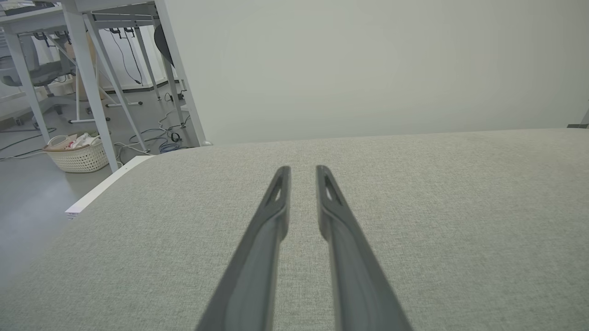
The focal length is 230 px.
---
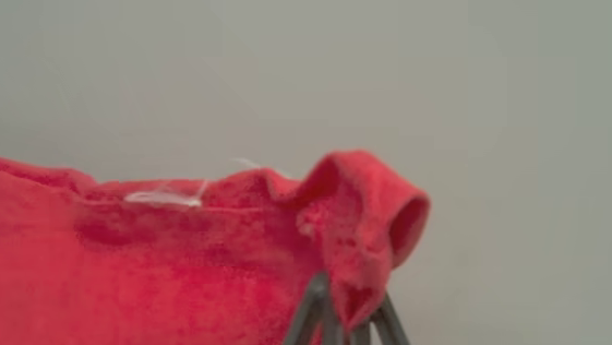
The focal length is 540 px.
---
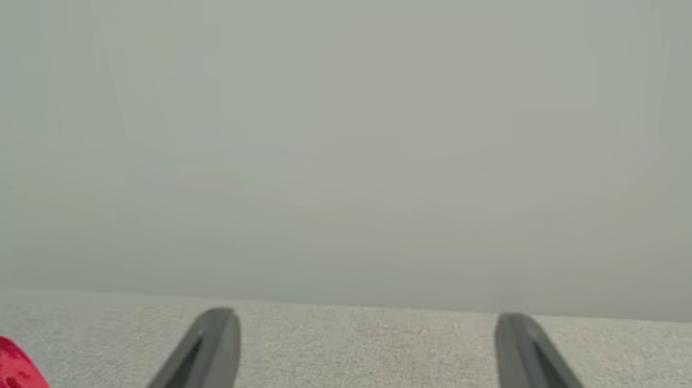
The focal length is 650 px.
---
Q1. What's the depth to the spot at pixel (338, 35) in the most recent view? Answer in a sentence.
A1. From the lens, the spot at pixel (338, 35) in the most recent view is about 25.7 in away.

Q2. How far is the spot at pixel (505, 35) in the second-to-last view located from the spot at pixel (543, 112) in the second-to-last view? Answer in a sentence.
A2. As the crow flies, the spot at pixel (505, 35) in the second-to-last view to the spot at pixel (543, 112) in the second-to-last view is 1.7 in.

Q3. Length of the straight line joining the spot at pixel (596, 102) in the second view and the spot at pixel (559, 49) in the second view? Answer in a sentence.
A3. Measured in 3D, the distance from the spot at pixel (596, 102) in the second view to the spot at pixel (559, 49) in the second view is 1.3 in.

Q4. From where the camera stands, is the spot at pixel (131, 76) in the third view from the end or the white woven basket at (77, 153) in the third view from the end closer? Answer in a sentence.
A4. Measured from the camera, the closer of the spot at pixel (131, 76) in the third view from the end and the white woven basket at (77, 153) in the third view from the end is the white woven basket at (77, 153) in the third view from the end.

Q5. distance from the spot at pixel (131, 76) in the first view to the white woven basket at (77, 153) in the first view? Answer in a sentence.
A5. The direct distance between the spot at pixel (131, 76) in the first view and the white woven basket at (77, 153) in the first view works out to 71.3 in.

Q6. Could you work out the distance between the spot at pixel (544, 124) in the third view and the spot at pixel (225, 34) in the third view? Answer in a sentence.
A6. The vector from the spot at pixel (544, 124) in the third view to the spot at pixel (225, 34) in the third view has a length of 13.1 in.

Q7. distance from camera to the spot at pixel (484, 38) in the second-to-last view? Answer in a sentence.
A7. The distance between the camera and the spot at pixel (484, 38) in the second-to-last view comes out to 10.7 in.

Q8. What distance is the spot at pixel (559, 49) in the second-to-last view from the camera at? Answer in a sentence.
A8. From where the picture was taken, the spot at pixel (559, 49) in the second-to-last view is about 10.4 in away.

